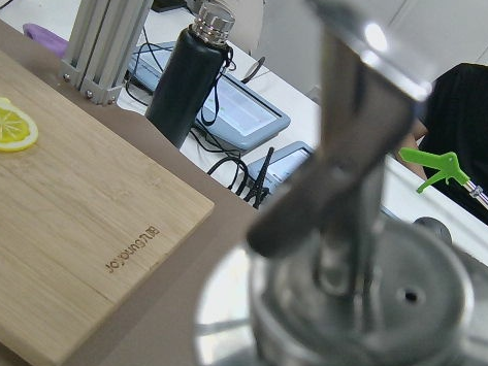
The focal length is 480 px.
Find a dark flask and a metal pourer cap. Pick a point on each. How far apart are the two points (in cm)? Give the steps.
Dark flask: pixel (201, 51), depth ≈ 64.1 cm
Metal pourer cap: pixel (214, 22), depth ≈ 63.6 cm
Gap in the image plane ≈ 4.1 cm
Depth gap = 64.1 − 63.6 = 0.5 cm
Total distance = √(gap in the image plane² + depth gap²) = √(4.1² + 0.5²) = 4.1 cm
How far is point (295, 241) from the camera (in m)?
0.143
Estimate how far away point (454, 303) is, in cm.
15.0
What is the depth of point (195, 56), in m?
0.643
